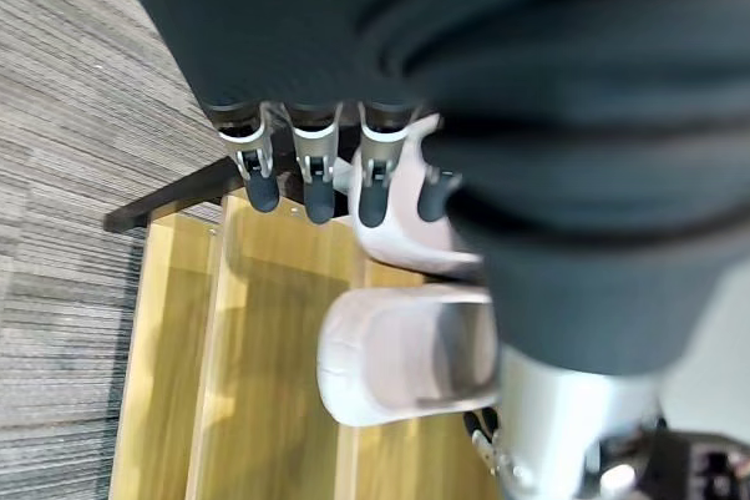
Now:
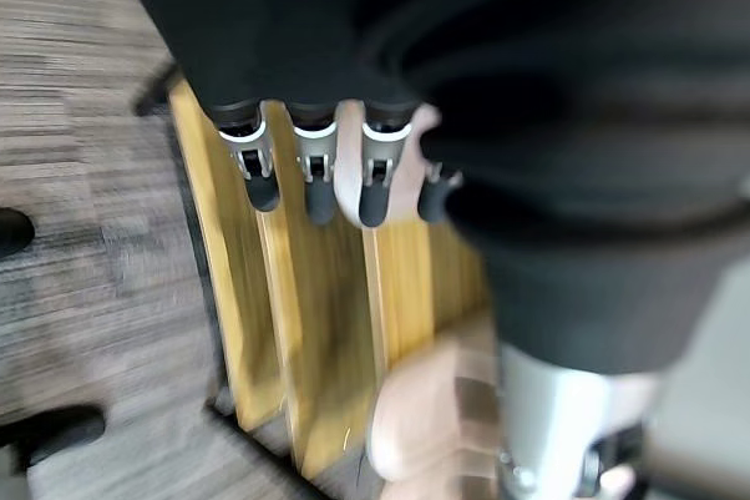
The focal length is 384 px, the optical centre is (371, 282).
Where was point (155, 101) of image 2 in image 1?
[134, 223]
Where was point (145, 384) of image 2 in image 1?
out of view
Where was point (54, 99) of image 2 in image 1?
[18, 189]
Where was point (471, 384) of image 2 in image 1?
out of view
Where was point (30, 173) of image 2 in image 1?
out of view
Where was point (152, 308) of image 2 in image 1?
[20, 457]
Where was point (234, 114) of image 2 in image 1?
on the gripper
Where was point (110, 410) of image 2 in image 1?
out of view
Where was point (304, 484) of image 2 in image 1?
out of view
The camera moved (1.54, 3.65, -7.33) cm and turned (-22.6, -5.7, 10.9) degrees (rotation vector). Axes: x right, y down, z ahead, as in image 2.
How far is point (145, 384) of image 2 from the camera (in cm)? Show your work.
Match in image 1: out of view, so can't triangulate
Depth ~ 61.0 cm
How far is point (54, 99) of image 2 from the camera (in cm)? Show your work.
Match in image 1: (18, 189)
Lens distortion: small
Without the rotation = (18, 189) rotated by (22.6, 5.7, -10.9) degrees = (12, 97)
Shift in x = 12 - 54 = -42 px
Pixels from centre = 12 - 371 = -359 px
Depth = (focal length * move right - pixels from centre * move ahead) / shift = (384 * 1.54 - (-359) * (-7.33)) / (-42) = (591.36 - 2631.47) / (-42) = -2040.11 / (-42) = 48.6 cm
